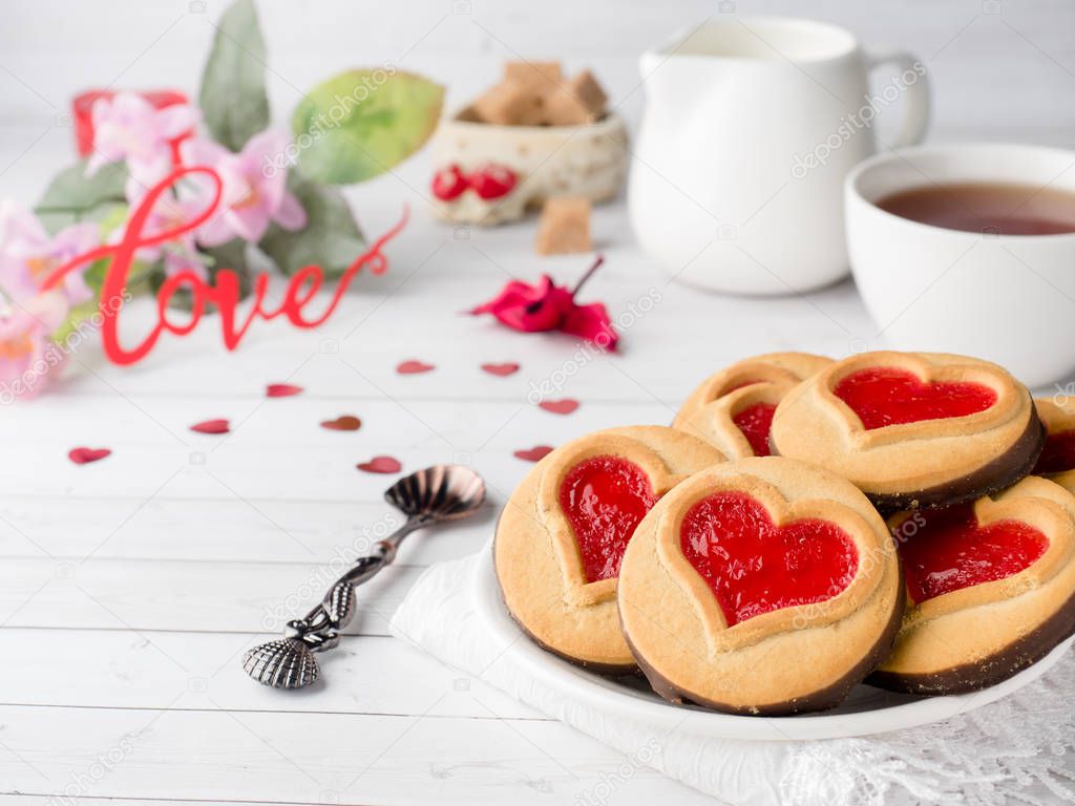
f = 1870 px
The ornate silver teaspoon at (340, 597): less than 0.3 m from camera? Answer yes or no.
No
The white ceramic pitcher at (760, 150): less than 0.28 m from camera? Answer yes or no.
No
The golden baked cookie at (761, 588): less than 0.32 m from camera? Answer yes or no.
No
